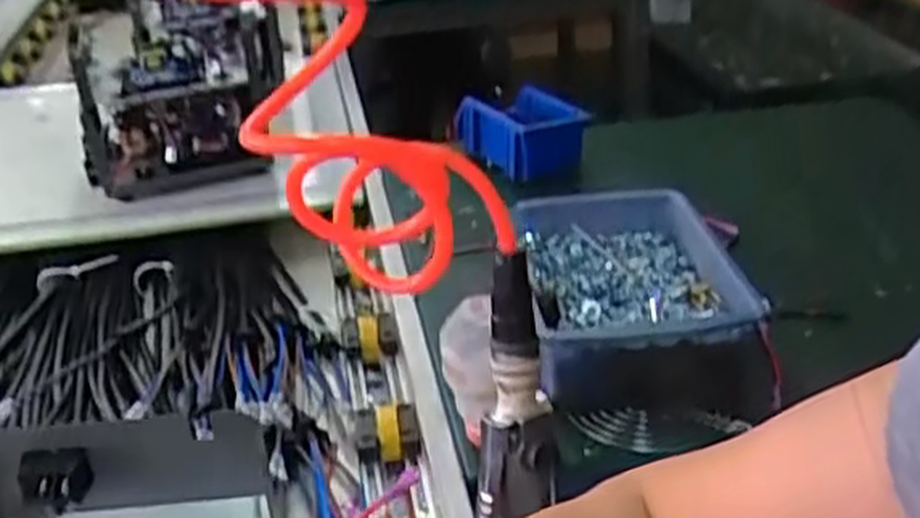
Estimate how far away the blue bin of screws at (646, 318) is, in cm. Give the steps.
Opposite edges: (535, 303), (770, 303)
Actual span ≈ 20.6 cm
Span in the image = 770 - 535 = 235 px
Focal length ≈ 970 px
Distance = focal length · actual span / span in the image = 970 · 20.6 / 235 = 85.0 cm
